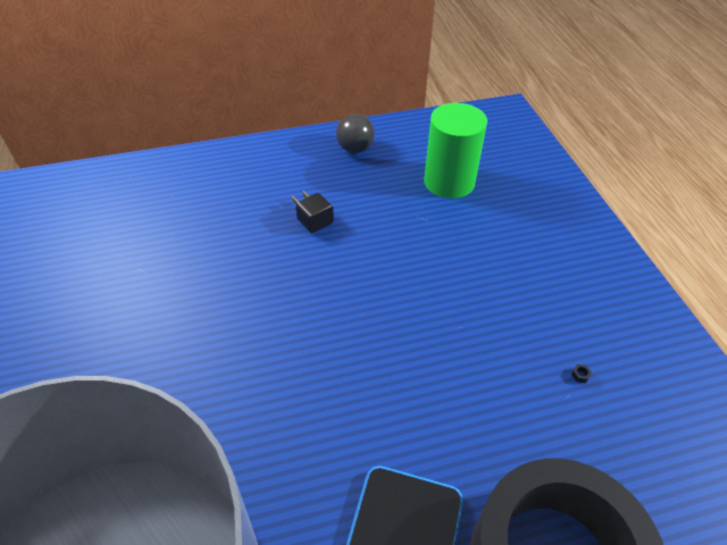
(1) Can you tell if the charger @ column 314, row 211 is more than 120 cm away from the camera? Write 1 for yes and 0 for no.
Solution: 0
(2) Tell me if pixel column 569, row 165 is nearer to the camera than 100 cm. Write 1 for yes and 0 for no.
Solution: 1
(3) When you look at this photo, can you tell me which of the two, pixel column 627, row 233 or pixel column 450, row 530, is positioned farther away from the camera that took it? Use a full sentence.
Solution: Of pixel column 627, row 233 and pixel column 450, row 530, the one farther from the camera is pixel column 627, row 233.
(4) Find the depth of the ball @ column 354, row 133. Use a full sentence.
Solution: In this image, the depth of the ball @ column 354, row 133 is roughly 62.2 cm.
